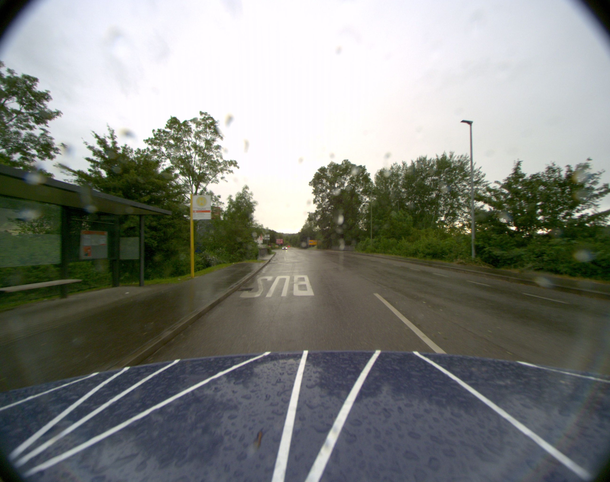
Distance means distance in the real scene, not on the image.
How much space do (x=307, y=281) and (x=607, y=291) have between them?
31.3ft

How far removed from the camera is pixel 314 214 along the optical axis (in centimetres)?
5332

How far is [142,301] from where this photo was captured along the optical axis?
18.5ft

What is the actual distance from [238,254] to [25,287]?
1188 centimetres

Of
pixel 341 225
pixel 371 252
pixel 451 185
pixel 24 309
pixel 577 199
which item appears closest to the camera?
pixel 24 309

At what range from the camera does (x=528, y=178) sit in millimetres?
11234

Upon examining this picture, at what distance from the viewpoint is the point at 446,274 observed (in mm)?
10585

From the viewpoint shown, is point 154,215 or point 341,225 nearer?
point 154,215

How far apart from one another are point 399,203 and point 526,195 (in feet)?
105

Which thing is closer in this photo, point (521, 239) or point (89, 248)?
point (89, 248)

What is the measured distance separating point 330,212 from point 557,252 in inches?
1859

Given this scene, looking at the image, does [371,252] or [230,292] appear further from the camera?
[371,252]

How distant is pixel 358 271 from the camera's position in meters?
12.2

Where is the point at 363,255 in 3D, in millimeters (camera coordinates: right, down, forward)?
(6524, 1321, 24448)

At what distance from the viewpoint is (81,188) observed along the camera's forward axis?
9340mm

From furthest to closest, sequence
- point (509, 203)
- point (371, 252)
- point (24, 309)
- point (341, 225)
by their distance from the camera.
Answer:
point (341, 225) → point (371, 252) → point (509, 203) → point (24, 309)

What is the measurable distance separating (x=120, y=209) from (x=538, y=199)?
53.1 ft

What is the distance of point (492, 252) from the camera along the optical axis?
11132 millimetres

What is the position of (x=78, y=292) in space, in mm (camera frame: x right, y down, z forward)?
(-7475, 1616, 7032)

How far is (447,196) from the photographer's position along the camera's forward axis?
114 ft

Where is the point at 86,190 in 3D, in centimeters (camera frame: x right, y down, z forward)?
(-975, -234, 952)

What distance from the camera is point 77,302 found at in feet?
18.3

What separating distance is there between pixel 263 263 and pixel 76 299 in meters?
11.0
